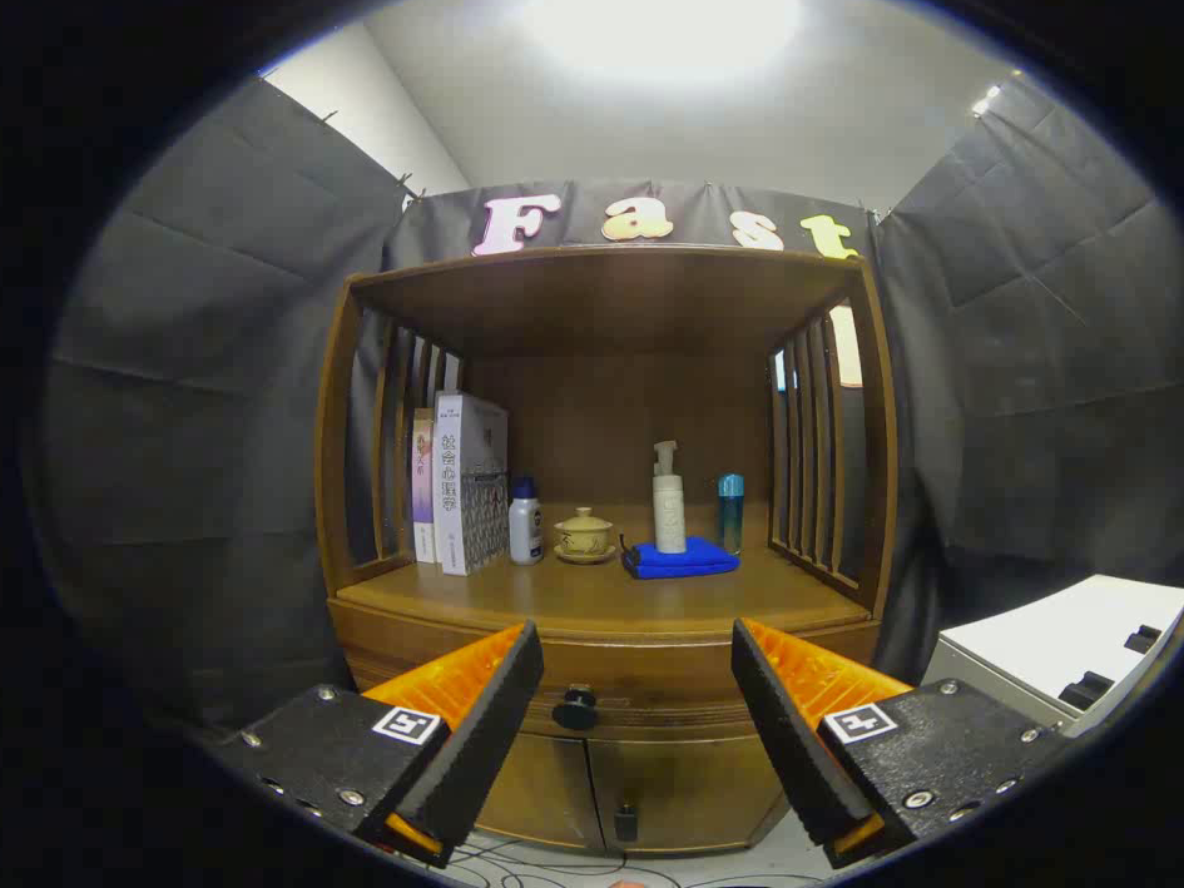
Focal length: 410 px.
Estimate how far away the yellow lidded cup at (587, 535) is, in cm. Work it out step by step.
Real span ≈ 8.8 cm
Opposite edges: (554, 535), (618, 535)
Span in pixels = 618 - 554 = 64 px
Depth = focal length * real span / span in pixels = 410 * 8.8 / 64 = 56.4 cm
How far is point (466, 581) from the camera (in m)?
0.431
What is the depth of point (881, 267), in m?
1.112
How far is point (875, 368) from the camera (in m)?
0.314
